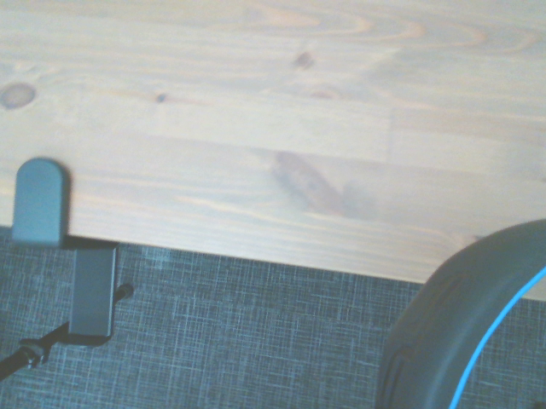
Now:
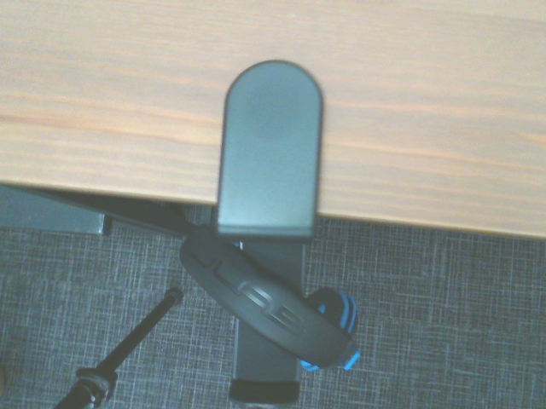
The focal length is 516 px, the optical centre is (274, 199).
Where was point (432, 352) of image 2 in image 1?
[338, 342]
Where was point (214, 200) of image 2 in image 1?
[11, 225]
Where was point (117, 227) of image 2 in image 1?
hidden
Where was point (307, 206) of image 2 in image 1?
[56, 230]
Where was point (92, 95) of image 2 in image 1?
out of view
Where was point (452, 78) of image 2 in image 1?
[137, 166]
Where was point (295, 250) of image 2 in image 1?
[106, 253]
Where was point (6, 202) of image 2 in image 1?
out of view
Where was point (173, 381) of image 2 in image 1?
[123, 360]
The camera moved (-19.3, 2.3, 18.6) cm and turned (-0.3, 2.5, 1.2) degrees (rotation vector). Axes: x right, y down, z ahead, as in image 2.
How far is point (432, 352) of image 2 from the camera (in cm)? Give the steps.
Match in image 1: (338, 342)
Lens distortion: small
Without the rotation = (338, 342) rotated by (0.3, -2.5, -1.2) degrees = (318, 337)
Parallax in x = 318 - 432 = -114 px
Pixels from centre = 318 - 274 = 44 px
Depth = (focal length · move right - pixels from centre · move ahead) / parallax = (516 · (-19.3) - 44 · 18.6) / (-114) = (-9958.8 - 818.4) / (-114) = -10777.2 / (-114) = 94.5 cm
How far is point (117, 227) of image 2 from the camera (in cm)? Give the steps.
Match in image 1: hidden, so can't triangulate
Estimated depth ≈ 100.4 cm
